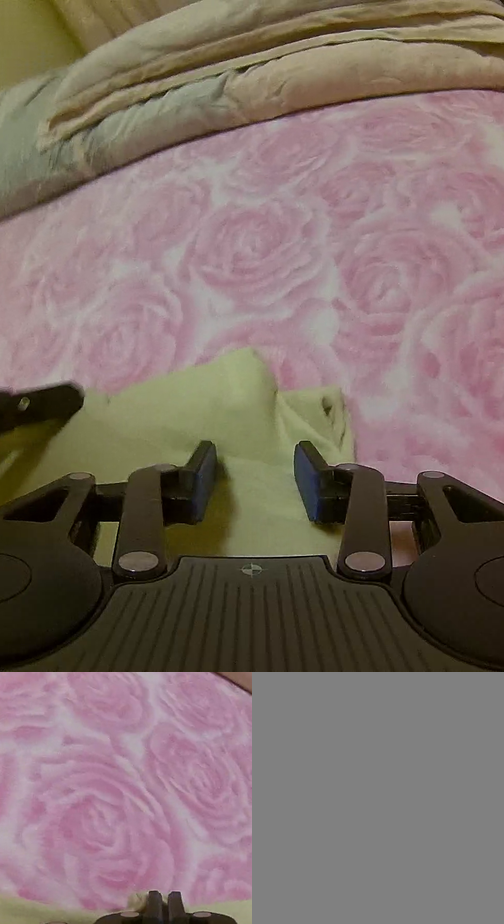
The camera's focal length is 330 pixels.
The spot at pixel (189, 766) and the pink rose bedspread seen at (87, 747): which one is nearer to the camera? Answer in a sentence. The pink rose bedspread seen at (87, 747) sits closer.
Which one's nearer, the spot at pixel (77, 803) or the spot at pixel (82, 717)? Answer in a sentence. The spot at pixel (77, 803) is nearer.
What's the camera depth reading for the spot at pixel (237, 691)? Tell me briefly. Roughly 483 millimeters from the viewpoint.
what depth is the spot at pixel (16, 864) at
Tell me briefly. 182 millimeters or so.
how far away is the spot at pixel (45, 754) from the camera in this shot
Answer in a sentence. The depth is 241 millimeters.
How far apart, point to point, are the pink rose bedspread seen at (87, 747) and the spot at pixel (82, 717)? Tell me briefly. Somewhere around 36 millimeters.
Tell me the distance from the viewpoint to the spot at pixel (44, 749). Tell me briefly. Looks like 243 millimeters.
